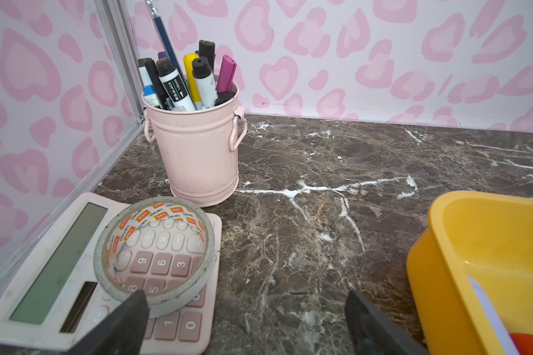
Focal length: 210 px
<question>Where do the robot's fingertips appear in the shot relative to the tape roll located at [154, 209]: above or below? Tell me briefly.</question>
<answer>The robot's fingertips appear below the tape roll located at [154, 209] in the shot.</answer>
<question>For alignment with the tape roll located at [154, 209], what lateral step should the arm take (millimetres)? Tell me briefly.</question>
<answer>About 86 mm to the left.</answer>
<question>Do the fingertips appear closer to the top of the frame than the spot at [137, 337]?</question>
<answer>Yes.</answer>
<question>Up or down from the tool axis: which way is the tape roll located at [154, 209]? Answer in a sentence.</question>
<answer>For pointing at the tape roll located at [154, 209], the required vertical shift in the tool frame is down.</answer>
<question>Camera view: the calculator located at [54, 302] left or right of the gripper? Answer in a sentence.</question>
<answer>I'm going with left.</answer>
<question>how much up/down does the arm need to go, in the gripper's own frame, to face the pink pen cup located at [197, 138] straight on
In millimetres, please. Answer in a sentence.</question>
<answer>I'd say 36 mm up.</answer>
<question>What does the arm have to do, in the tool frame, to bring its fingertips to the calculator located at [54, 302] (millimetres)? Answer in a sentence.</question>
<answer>You'd move 141 mm to the left, 54 mm down and 36 mm forward.</answer>
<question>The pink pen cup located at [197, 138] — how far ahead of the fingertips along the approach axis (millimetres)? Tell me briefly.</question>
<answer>The pink pen cup located at [197, 138]: 125 mm.</answer>
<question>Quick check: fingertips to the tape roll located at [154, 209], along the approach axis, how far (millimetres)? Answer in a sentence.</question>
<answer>That'd be 103 mm.</answer>
